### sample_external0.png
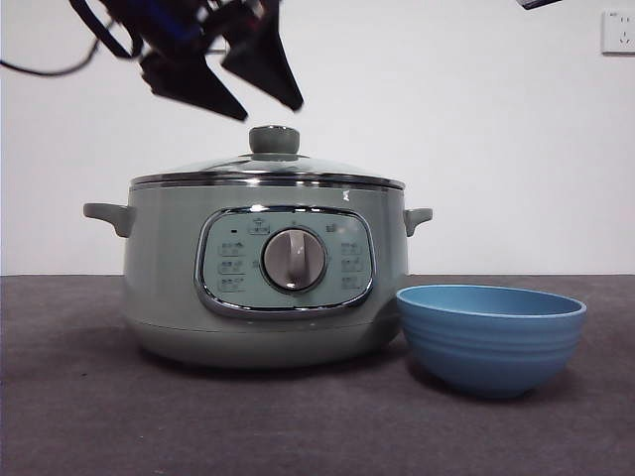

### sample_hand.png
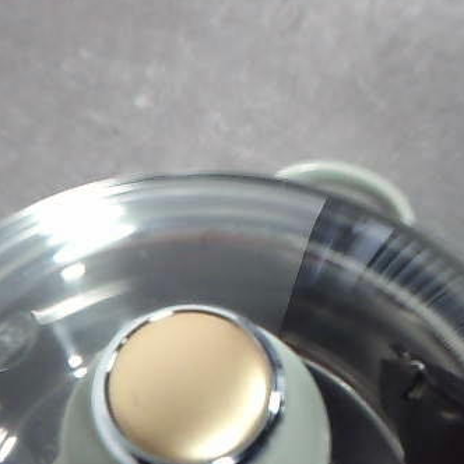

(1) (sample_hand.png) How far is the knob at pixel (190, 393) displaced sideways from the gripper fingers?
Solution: right by 0.1 cm
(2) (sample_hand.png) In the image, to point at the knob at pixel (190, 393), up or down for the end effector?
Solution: down
